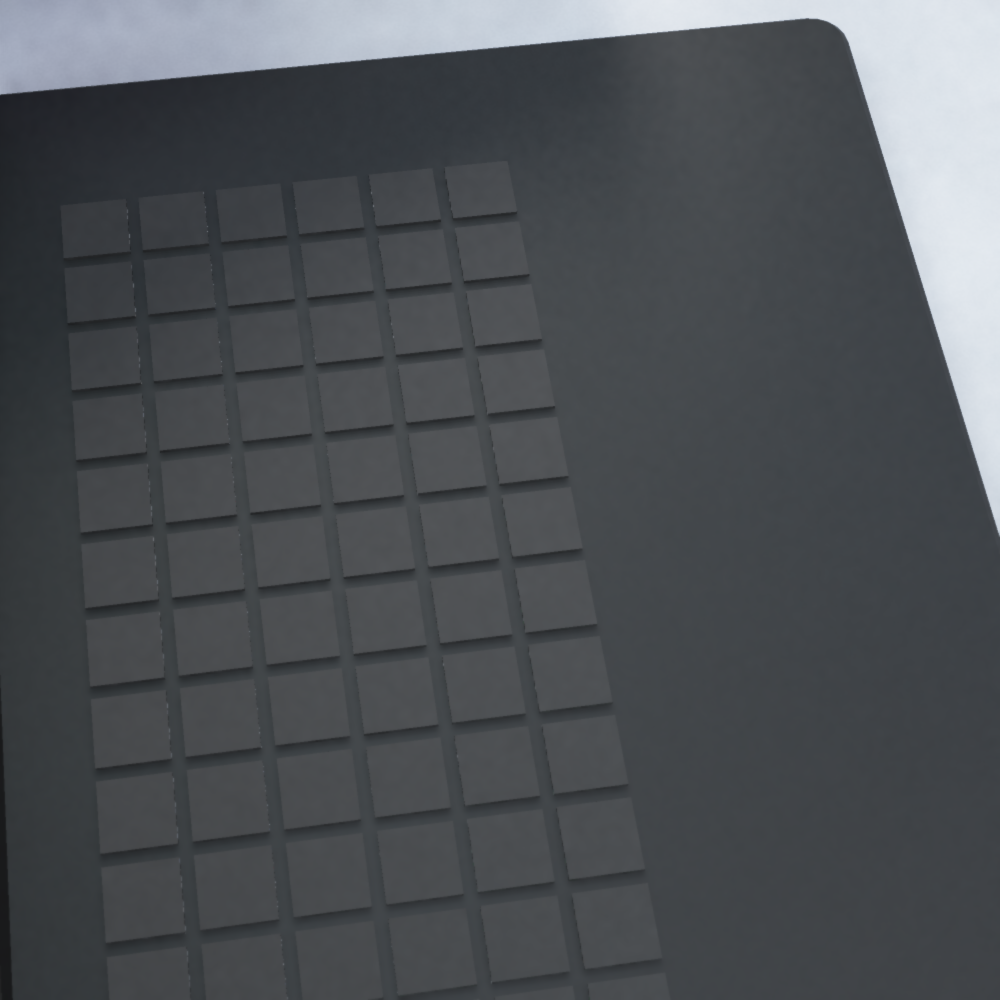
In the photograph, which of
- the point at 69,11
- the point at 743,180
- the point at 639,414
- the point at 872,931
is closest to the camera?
the point at 872,931

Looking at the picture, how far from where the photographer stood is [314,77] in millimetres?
530

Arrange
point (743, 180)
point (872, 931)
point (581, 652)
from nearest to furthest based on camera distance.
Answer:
point (872, 931), point (581, 652), point (743, 180)

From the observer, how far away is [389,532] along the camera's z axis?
1.526 feet

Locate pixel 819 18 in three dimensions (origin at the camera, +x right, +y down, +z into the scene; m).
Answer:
(0.087, -0.131, 0.562)

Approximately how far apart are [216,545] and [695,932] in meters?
0.14

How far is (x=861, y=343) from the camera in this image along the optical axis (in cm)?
49.6

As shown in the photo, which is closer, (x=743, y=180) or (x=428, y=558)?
(x=428, y=558)

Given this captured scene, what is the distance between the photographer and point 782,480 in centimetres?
47.6

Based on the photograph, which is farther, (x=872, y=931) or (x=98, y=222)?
(x=98, y=222)

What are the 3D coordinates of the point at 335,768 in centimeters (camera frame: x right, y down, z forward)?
(-3.5, 5.7, 43.7)

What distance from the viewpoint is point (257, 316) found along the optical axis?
493mm

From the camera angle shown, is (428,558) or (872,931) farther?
(428,558)

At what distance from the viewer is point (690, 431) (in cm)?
48.2

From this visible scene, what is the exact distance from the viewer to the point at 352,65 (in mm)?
533

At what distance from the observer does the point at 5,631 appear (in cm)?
45.1

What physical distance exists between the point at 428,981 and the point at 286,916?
3.2 centimetres

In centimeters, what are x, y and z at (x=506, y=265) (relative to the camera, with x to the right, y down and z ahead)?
(0.2, -5.7, 50.2)

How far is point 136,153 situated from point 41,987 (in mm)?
211

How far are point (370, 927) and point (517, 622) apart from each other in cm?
7.6

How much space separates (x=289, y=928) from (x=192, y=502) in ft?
0.33

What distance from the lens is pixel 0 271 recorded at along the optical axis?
0.50 metres

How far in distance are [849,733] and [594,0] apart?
0.23m
